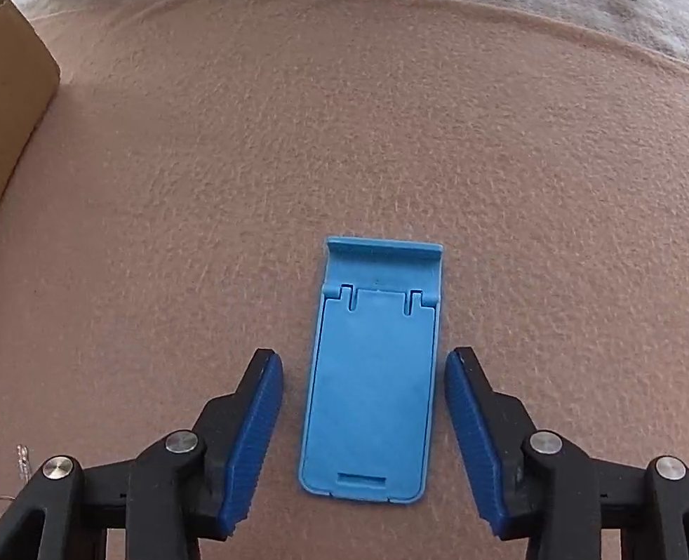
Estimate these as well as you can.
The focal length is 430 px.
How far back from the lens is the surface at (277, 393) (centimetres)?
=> around 11.6 cm
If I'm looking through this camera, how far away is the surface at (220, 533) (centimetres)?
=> around 6.7 cm
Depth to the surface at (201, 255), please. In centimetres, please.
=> around 14.4 cm
